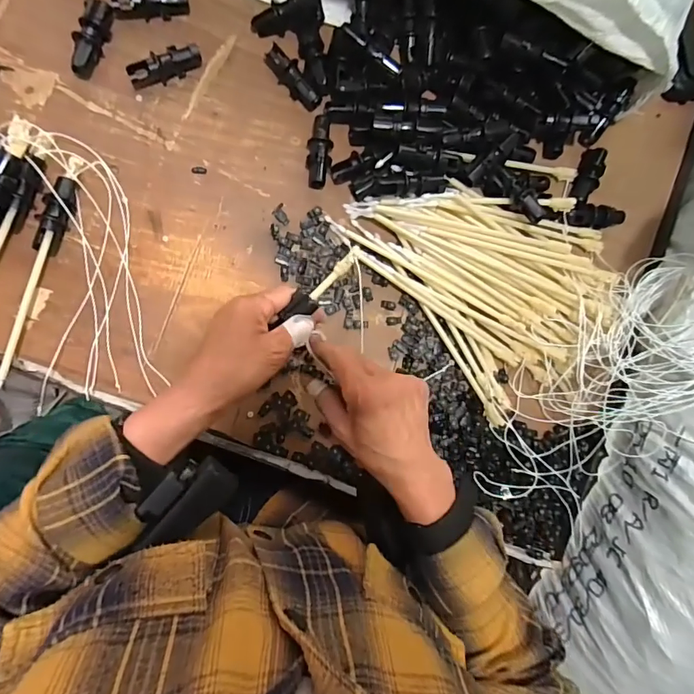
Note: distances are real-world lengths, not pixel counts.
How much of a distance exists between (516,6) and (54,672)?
1.869 feet

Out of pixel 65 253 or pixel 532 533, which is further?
pixel 532 533

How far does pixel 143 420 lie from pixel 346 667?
0.186 m

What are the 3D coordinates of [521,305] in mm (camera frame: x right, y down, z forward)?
(175, -42, 447)

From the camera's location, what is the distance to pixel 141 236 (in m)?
0.413

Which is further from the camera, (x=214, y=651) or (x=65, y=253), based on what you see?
(x=65, y=253)

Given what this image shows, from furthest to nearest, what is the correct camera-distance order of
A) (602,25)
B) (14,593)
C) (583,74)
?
(583,74) > (602,25) > (14,593)

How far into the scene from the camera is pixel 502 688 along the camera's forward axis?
1.018 feet

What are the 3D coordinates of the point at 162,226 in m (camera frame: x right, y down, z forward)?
(-0.173, -0.113, 0.419)

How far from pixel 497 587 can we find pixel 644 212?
433mm

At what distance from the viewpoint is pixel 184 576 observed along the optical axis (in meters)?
0.242

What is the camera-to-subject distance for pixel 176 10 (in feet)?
1.383

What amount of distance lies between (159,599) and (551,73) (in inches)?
21.44

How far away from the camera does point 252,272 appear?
431mm

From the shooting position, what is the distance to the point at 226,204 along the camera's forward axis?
0.431 metres

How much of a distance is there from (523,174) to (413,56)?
0.165m

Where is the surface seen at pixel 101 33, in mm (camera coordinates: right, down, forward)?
(-222, -284, 405)

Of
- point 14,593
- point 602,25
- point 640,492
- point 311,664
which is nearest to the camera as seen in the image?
point 311,664

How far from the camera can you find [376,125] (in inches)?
16.68

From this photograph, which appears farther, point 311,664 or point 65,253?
point 65,253

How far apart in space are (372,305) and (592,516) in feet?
1.161

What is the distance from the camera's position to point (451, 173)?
1.442ft

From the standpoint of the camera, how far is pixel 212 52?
1.424 ft
